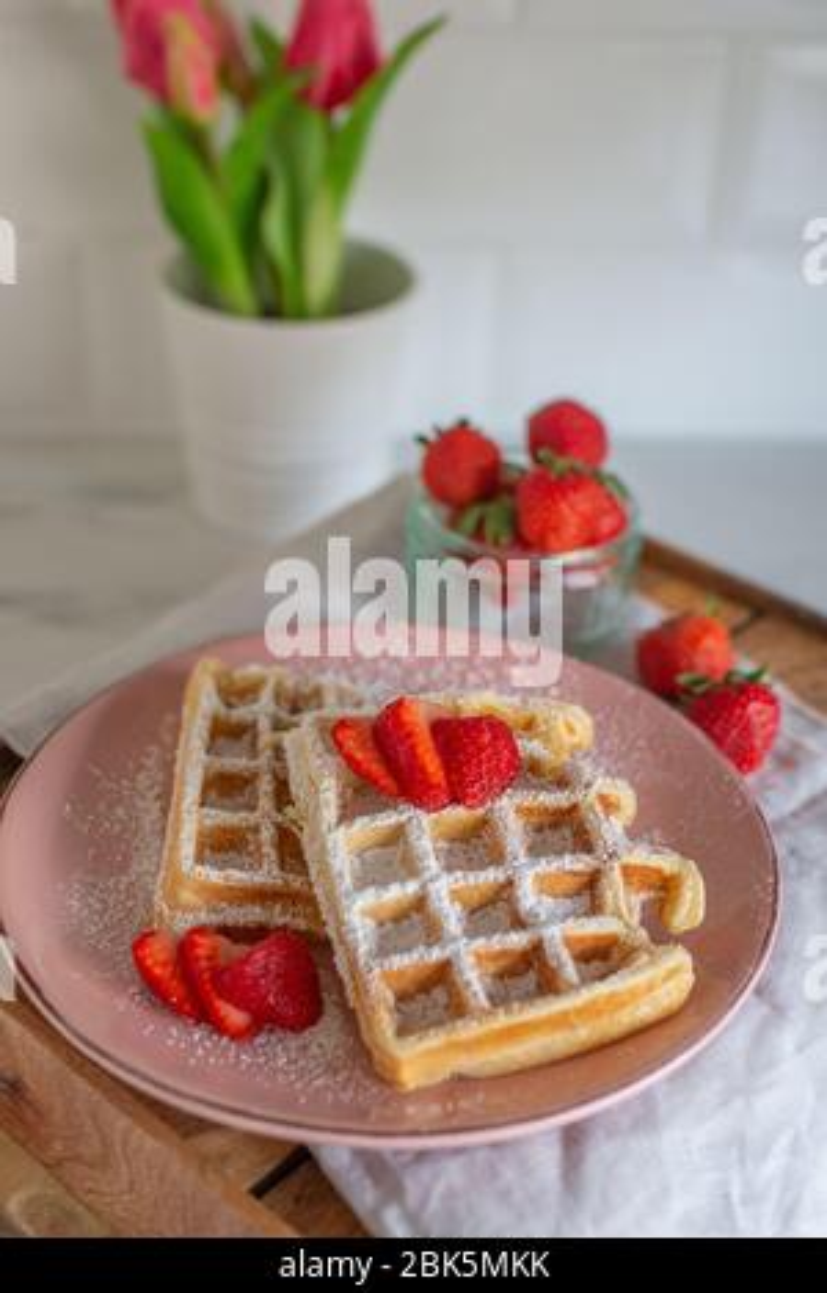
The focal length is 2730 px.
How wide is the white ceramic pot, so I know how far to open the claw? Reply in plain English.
I'd put it at 5.2 inches.
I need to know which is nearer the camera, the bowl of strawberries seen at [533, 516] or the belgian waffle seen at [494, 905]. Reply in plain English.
That would be the belgian waffle.
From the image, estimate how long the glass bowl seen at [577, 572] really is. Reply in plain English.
Roughly 3.5 inches at its longest.
